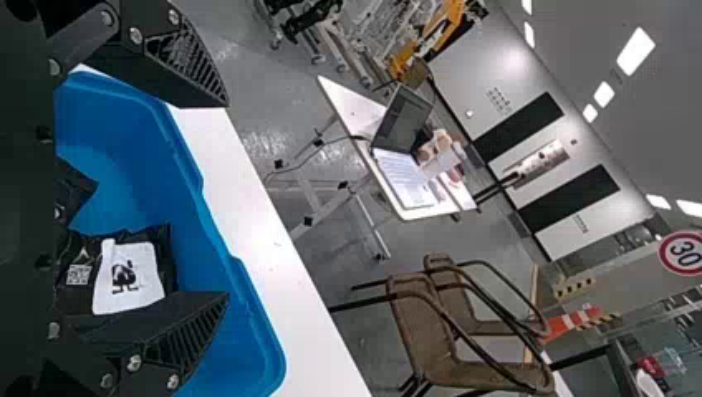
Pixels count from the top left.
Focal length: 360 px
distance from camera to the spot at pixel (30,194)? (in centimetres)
Looks like 8.3 centimetres.
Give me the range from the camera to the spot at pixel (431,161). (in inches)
It's about 63.7 inches away.
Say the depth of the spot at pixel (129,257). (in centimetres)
About 31.1 centimetres from the camera.
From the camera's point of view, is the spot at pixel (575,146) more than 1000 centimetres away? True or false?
false
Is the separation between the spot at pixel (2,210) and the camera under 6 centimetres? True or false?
false
